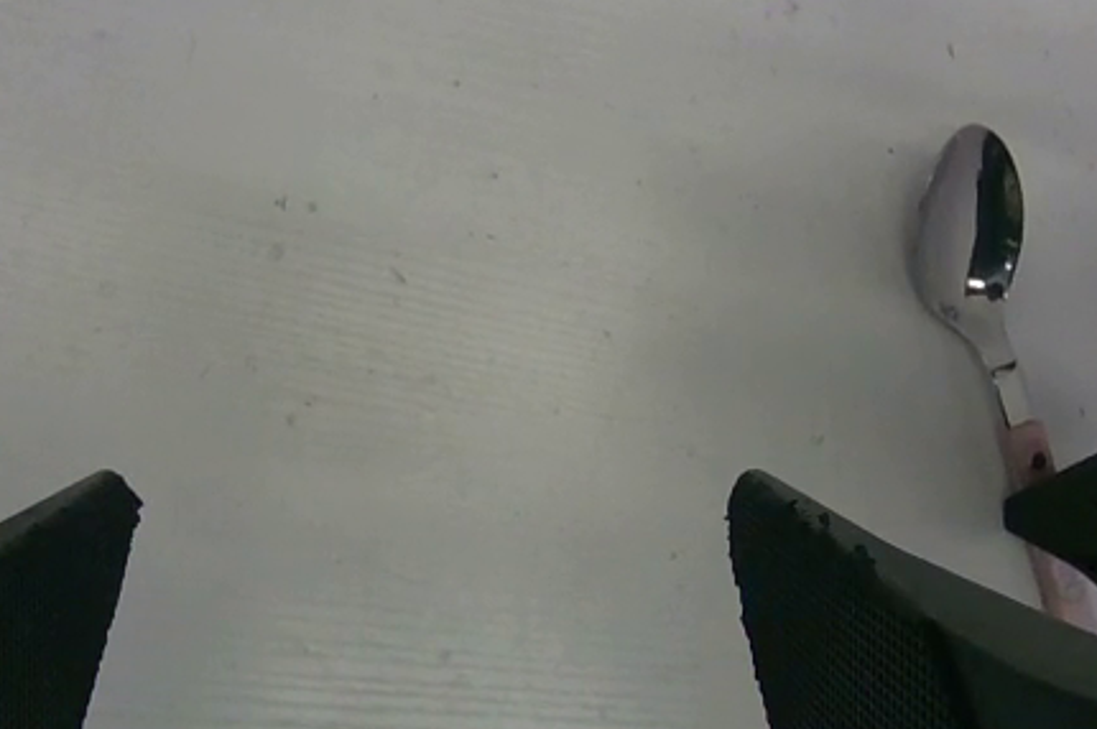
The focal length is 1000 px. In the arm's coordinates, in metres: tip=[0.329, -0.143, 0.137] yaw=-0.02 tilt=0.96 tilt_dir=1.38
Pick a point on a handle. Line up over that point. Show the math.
Handle: at (1065, 592)
Spot straight below the gripper: (326, 515)
Offset right in the image ~ 0.246 m
Offset up in the image ~ -0.028 m
Image right, in the arm's axes = (cos(yaw), sin(yaw)) = (cos(-0.02), sin(-0.02)) = (1.000, -0.020)
Image up, in the arm's axes = (-sin(yaw), cos(yaw)) = (0.020, 1.000)
Move = offset right * image right + offset up * image up = 0.246 * (1.000, -0.020) + (-0.028) * (0.020, 1.000) = (0.245, -0.033) m
New position = tip + move = (0.329, -0.143) + (0.245, -0.033) = (0.574, -0.176) m
Distance to move = sqrt(0.245**2 + (-0.033)**2) = 0.247 m
Lined up before moving (within 0.02 m)? 0.247 >= 0.02, so no
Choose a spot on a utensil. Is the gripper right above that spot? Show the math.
Utensil: at (970, 235)
Spot straight below the gripper: (326, 515)
Offset right in the image ~ 0.186 m
Offset up in the image ~ 0.083 m
Image right, in the arm's axes = (cos(yaw), sin(yaw)) = (cos(-0.02), sin(-0.02)) = (1.000, -0.020)
Image up, in the arm's axes = (-sin(yaw), cos(yaw)) = (0.020, 1.000)
Move = offset right * image right + offset up * image up = 0.186 * (1.000, -0.020) + 0.083 * (0.020, 1.000) = (0.188, 0.079) m
New position = tip + move = (0.329, -0.143) + (0.188, 0.079) = (0.517, -0.064) m
Distance to move = sqrt(0.188**2 + 0.079**2) = 0.204 m
Lined up (within 0.02 m)? 0.204 >= 0.02, so no
